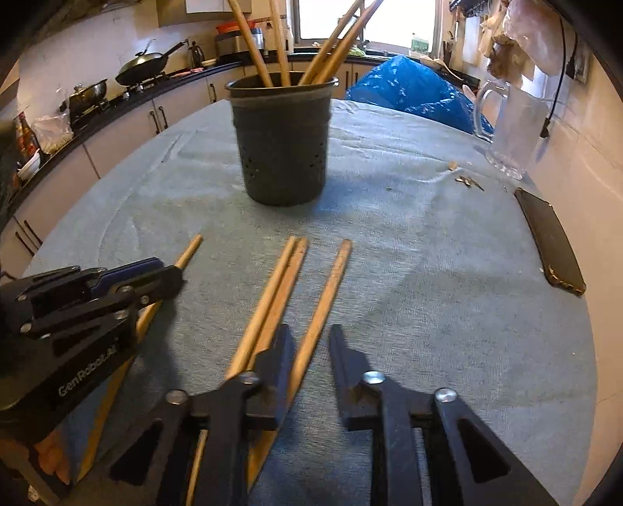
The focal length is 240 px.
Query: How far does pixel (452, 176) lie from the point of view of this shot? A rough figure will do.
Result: Its depth is about 0.23m.
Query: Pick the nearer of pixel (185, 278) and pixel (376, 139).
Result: pixel (185, 278)
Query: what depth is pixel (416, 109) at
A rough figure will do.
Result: 0.41m, roughly.
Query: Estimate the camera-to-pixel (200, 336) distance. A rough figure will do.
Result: Pixel (200, 336) sits about 0.13m away.
